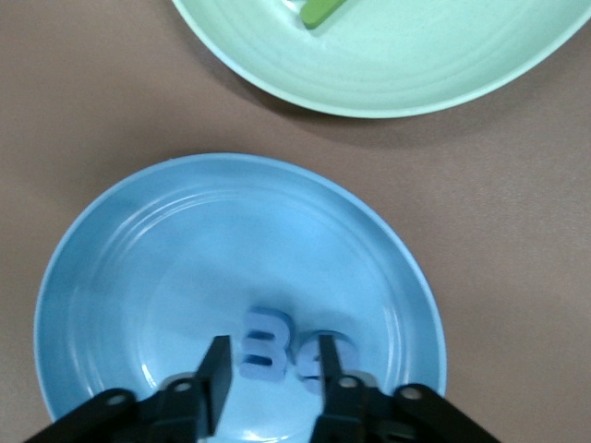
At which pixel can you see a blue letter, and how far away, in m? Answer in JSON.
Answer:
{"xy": [265, 346], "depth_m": 0.183}

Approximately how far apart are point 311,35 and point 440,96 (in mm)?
70

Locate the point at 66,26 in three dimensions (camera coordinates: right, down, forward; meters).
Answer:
(-0.123, -0.106, 0.189)

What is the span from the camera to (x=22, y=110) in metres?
0.198

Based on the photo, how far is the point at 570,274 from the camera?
17.8 centimetres

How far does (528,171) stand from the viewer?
174 mm

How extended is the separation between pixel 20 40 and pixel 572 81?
28.3 cm

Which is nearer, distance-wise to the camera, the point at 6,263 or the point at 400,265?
the point at 400,265

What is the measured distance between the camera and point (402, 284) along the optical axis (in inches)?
6.80

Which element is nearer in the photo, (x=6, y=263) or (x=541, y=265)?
(x=541, y=265)

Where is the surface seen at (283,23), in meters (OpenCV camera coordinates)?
(-0.007, -0.098, 0.174)

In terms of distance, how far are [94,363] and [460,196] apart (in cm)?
20.9

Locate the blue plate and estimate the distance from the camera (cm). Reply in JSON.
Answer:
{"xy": [111, 277], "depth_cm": 18.6}

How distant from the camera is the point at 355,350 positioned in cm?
18.1

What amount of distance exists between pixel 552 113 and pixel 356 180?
9.8 centimetres

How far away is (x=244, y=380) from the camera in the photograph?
0.195m

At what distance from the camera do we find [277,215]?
180 millimetres

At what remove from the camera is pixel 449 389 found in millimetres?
192
